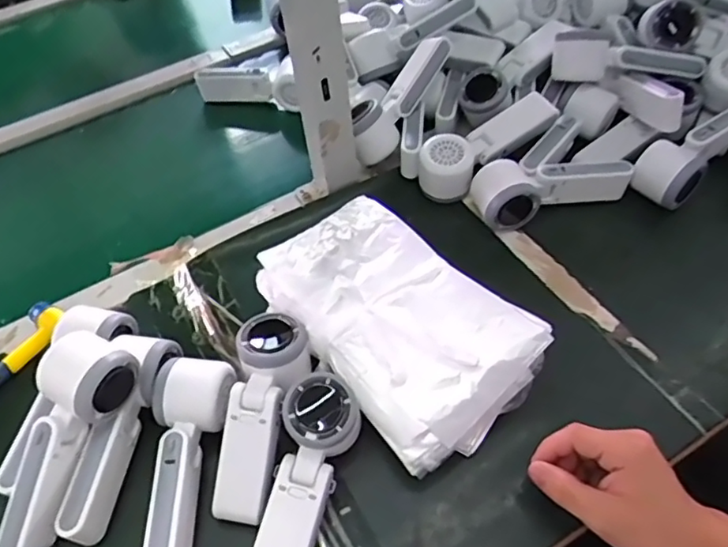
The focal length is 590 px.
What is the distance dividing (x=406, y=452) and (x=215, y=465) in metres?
0.157

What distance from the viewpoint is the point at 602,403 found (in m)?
0.588

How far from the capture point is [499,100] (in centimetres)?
68.2

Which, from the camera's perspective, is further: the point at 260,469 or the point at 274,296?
the point at 274,296

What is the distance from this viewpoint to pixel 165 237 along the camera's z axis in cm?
66.1

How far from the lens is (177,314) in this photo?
588mm

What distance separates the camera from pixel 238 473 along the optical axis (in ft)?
1.495

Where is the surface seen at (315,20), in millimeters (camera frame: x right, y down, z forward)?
(-42, -218, 505)

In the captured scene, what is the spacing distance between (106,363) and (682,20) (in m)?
0.684

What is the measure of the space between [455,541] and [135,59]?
65.76 inches

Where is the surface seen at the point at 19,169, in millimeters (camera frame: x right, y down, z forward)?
(-428, -129, 727)

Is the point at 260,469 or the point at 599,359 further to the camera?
the point at 599,359

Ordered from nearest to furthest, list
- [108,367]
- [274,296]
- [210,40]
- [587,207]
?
[108,367]
[274,296]
[587,207]
[210,40]

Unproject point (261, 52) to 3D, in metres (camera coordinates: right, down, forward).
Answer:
(-0.148, -0.320, 0.848)

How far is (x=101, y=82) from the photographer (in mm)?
1766

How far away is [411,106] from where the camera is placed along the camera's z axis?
2.283ft

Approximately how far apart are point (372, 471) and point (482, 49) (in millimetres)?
512

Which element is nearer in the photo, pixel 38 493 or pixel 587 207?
pixel 38 493

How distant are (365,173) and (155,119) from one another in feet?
1.050

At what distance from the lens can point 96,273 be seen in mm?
632

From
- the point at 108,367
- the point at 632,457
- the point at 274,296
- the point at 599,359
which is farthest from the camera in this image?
the point at 599,359

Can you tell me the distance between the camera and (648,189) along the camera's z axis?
62.5 centimetres

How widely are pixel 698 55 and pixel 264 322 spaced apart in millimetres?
570
